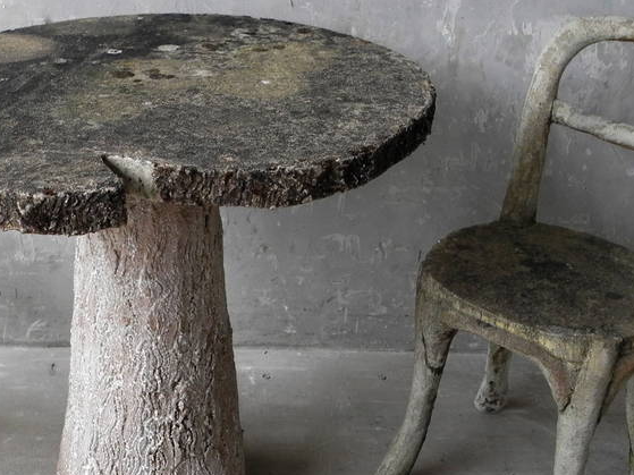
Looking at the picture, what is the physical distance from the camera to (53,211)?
162 centimetres

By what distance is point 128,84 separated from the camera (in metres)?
2.03

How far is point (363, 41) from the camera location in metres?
2.31

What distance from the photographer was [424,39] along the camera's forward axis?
2775 millimetres

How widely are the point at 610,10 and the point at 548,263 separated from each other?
0.76 m

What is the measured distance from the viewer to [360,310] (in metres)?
3.07

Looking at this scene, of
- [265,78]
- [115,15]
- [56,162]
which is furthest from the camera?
[115,15]

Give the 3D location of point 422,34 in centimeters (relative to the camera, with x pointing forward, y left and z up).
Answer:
(277, -25, 49)

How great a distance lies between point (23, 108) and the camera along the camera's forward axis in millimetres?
1908

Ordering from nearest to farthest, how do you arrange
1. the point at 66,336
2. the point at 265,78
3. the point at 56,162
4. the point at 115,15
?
the point at 56,162 < the point at 265,78 < the point at 115,15 < the point at 66,336

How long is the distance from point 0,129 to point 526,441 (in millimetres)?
1539

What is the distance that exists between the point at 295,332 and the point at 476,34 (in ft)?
3.01

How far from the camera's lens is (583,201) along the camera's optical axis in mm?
2988

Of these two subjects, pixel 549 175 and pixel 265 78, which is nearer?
pixel 265 78

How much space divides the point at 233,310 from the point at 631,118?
1116mm

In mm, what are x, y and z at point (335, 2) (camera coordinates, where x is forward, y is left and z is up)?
(2719, -40, 560)

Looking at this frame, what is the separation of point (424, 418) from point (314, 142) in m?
0.89

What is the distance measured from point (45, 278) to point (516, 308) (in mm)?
1340

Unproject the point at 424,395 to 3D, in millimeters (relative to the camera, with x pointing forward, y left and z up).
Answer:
(2438, -226, -336)

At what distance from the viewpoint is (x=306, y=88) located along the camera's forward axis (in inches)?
80.3

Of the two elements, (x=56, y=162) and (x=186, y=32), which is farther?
(x=186, y=32)

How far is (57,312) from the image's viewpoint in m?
3.00
